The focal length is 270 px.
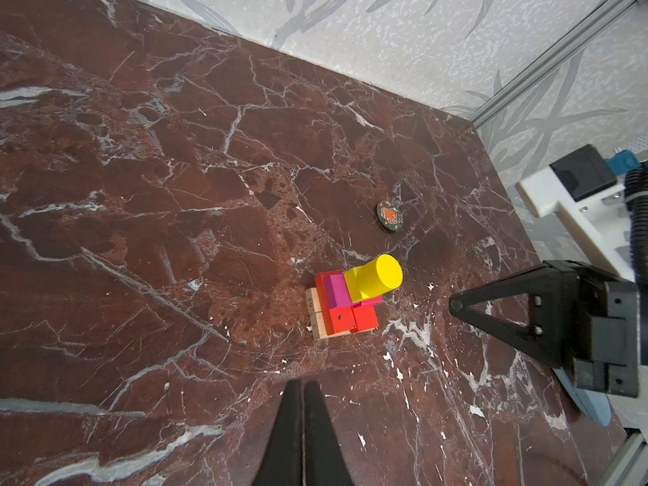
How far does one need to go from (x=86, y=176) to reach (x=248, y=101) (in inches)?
8.55

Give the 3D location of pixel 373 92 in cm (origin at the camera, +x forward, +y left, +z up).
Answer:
(55.6, -9.7, 28.3)

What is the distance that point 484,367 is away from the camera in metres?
0.415

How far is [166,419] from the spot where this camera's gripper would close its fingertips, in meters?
0.174

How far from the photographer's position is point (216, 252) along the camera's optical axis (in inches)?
10.60

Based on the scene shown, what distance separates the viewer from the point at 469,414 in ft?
1.195

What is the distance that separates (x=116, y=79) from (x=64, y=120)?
0.075 meters

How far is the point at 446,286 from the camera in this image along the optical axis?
440 mm

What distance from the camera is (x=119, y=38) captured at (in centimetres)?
30.3

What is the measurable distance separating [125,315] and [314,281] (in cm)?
18.4

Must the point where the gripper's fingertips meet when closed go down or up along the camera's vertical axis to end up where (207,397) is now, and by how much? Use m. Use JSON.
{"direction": "down", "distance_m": 0.069}

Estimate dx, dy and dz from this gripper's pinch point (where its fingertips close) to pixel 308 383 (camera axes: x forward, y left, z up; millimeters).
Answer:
(175, 10, -79)

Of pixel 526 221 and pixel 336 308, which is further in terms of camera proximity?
pixel 526 221

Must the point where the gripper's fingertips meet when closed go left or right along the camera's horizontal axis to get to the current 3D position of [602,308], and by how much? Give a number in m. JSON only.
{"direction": "right", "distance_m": 0.180}

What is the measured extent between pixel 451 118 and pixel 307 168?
0.510 m

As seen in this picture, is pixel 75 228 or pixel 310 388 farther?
pixel 75 228

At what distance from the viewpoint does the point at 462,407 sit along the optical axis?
1.191ft

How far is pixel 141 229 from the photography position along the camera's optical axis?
24.0 cm

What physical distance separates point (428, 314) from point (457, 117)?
1.822 ft

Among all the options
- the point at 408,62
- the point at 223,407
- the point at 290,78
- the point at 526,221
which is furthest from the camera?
the point at 526,221

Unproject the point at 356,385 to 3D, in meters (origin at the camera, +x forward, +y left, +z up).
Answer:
(0.296, -0.033, -0.143)

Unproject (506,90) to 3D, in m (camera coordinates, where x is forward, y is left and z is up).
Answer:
(0.730, -0.466, 0.367)

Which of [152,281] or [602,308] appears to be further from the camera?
[152,281]

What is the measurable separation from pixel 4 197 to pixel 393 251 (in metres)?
0.412

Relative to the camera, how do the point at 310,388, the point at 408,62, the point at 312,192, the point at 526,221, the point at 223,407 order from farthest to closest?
the point at 526,221, the point at 408,62, the point at 312,192, the point at 223,407, the point at 310,388

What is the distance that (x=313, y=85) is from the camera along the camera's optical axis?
46.2 centimetres

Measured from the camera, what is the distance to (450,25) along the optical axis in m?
0.544
